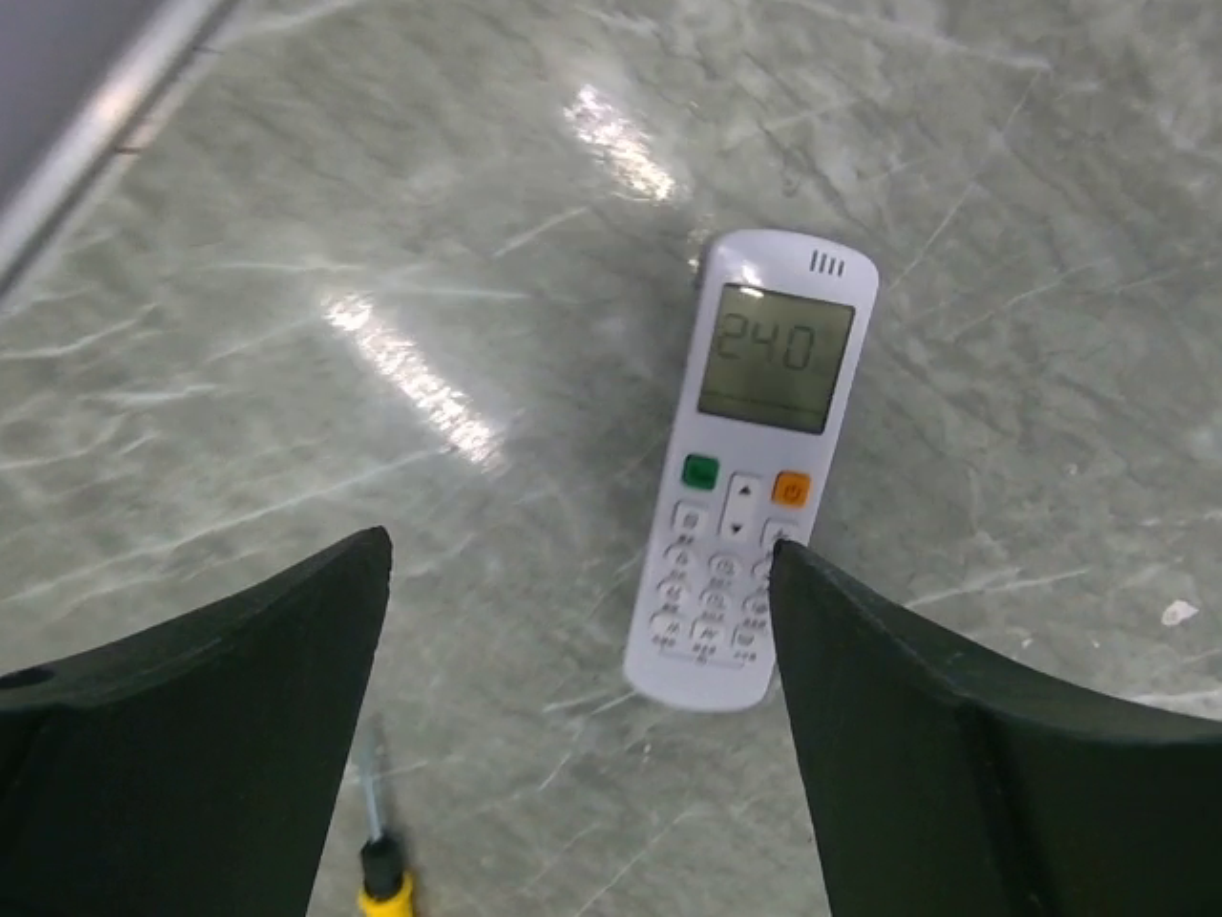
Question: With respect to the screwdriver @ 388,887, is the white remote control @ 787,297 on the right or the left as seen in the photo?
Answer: Right

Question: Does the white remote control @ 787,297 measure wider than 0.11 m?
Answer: No

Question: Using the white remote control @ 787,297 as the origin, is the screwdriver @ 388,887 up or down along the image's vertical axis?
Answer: Down

